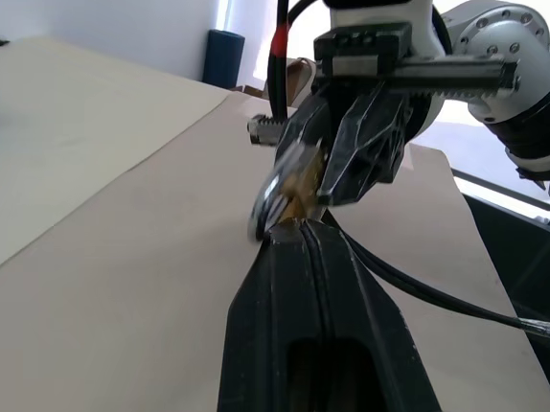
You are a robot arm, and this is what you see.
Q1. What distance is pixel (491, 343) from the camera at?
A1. Around 28.2 centimetres

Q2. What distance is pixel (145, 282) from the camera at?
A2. Around 26.6 centimetres

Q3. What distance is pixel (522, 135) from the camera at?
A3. Around 25.2 centimetres

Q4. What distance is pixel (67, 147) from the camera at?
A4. Around 41.0 centimetres

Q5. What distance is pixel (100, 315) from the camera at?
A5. Around 23.4 centimetres

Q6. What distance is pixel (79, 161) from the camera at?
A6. Around 39.1 centimetres

